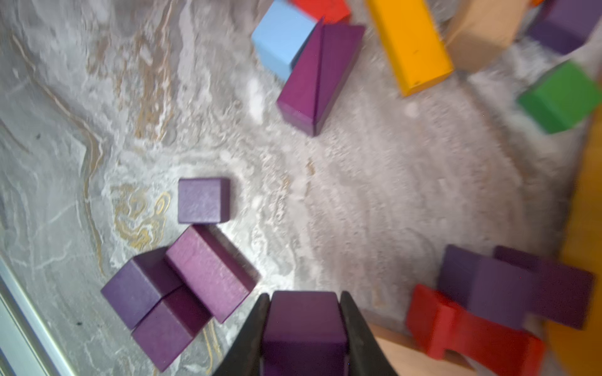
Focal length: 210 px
To get the purple brick @ 208,268 to the red block @ 509,350, which way does it have to go in the frame: down or up?
down
Taking the purple brick @ 208,268 as the fixed target, in which direction, right or left, must the purple cube @ 304,345 travel within the frame?
left
Tell me: right or left, which way does the red block @ 509,350 have to move to be centred across the width of the photo?
left
Thinking about the purple cube @ 304,345, would the red block @ 509,350 need to go farther away from the camera or closer to the camera to end up in the same spot?
closer
